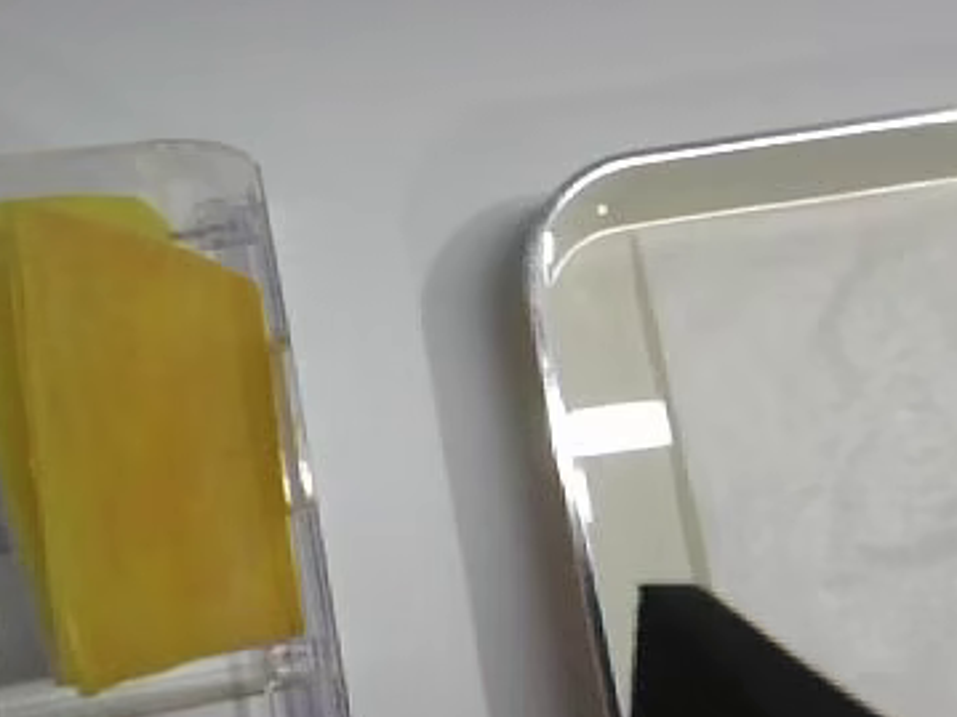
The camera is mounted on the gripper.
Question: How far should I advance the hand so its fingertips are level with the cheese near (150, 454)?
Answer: 118 millimeters.

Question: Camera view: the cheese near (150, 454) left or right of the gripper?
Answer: Left.

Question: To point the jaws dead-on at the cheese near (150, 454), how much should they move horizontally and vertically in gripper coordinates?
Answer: 29 millimeters left / 32 millimeters down.

